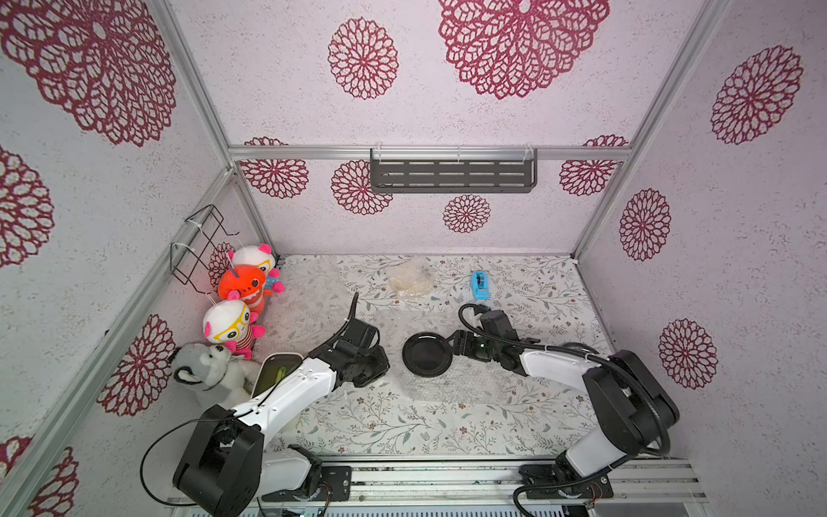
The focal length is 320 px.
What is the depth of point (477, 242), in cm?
125.5
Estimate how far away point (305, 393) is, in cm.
52.8
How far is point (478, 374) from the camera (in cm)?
93.4
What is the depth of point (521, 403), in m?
0.885
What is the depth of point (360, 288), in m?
1.146
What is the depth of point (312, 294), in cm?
112.1
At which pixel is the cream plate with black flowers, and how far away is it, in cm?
(409, 277), 111.7 cm
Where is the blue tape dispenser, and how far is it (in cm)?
(480, 281), 110.6 cm
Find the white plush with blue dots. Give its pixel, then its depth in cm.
(261, 256), 95.9 cm
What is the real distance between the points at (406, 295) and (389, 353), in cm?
20.6
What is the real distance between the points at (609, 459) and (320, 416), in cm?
66.2
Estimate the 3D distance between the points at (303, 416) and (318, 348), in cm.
33.9
